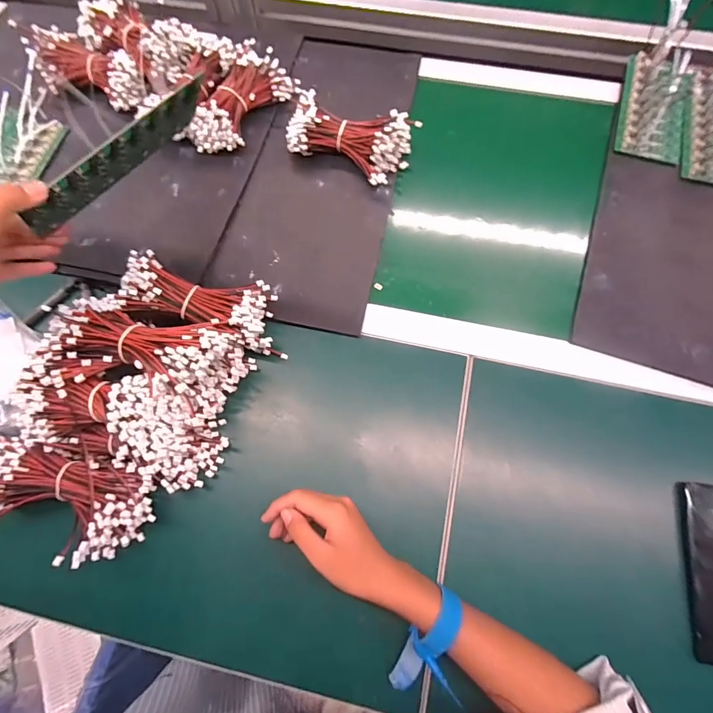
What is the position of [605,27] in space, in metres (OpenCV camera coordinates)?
(0.365, -0.482, 0.569)

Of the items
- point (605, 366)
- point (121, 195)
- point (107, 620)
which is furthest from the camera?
point (121, 195)

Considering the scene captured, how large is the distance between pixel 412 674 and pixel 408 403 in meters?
0.24

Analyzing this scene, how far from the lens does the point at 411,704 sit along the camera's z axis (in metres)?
0.34

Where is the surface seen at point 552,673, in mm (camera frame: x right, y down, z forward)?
(160, 258, 316)

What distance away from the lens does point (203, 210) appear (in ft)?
1.64

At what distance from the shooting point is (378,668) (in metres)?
0.35

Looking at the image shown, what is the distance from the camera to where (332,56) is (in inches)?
23.84

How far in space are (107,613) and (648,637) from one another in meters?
0.54

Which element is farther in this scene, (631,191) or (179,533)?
(631,191)

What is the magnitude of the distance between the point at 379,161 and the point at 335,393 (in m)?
0.31

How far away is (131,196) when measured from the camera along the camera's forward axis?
19.57 inches

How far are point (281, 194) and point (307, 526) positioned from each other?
1.352 ft

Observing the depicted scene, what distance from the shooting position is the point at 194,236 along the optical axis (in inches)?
18.97

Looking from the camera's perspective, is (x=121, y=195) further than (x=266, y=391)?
Yes

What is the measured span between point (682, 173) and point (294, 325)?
53.9 centimetres

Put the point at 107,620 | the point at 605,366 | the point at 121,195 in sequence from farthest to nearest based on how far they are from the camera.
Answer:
1. the point at 121,195
2. the point at 605,366
3. the point at 107,620

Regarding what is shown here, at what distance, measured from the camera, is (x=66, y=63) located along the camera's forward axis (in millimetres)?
550

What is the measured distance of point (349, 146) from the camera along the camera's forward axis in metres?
0.52

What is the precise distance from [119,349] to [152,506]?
154 mm

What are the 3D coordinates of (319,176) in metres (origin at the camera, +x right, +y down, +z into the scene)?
(-0.050, -0.246, 0.531)

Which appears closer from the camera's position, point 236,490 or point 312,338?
point 236,490

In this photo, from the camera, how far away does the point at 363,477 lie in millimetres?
422
